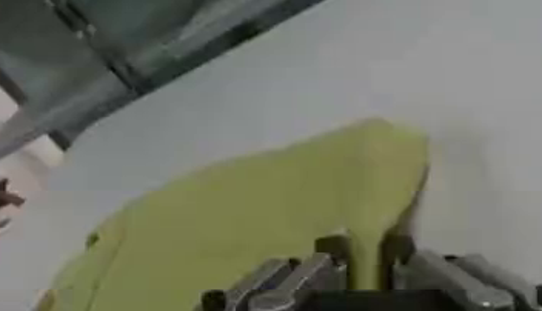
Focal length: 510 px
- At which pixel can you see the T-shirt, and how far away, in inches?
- (x=208, y=262), 12.3 in
